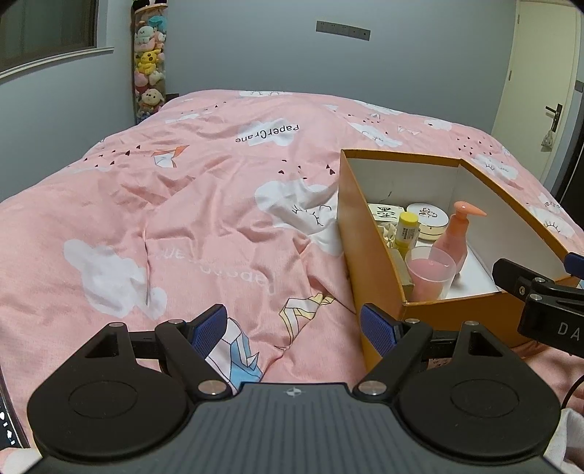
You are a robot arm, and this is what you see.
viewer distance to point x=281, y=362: 26 cm
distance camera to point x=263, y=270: 33 cm
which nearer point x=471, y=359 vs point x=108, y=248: Point x=471, y=359
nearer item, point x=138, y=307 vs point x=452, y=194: Point x=138, y=307
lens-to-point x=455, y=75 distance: 173 cm
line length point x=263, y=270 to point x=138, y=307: 16 cm
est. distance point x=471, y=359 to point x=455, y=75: 263 cm
